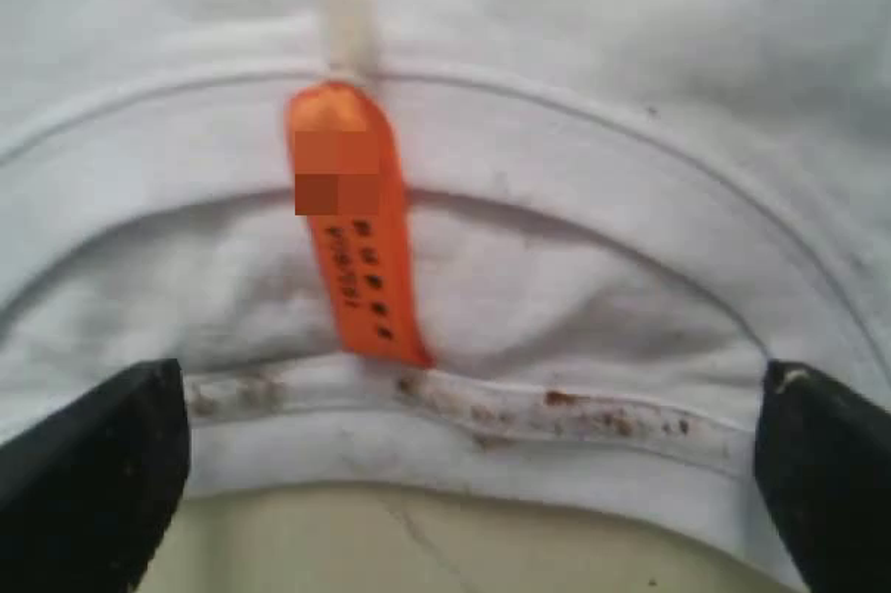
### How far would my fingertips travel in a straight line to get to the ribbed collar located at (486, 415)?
1.3 cm

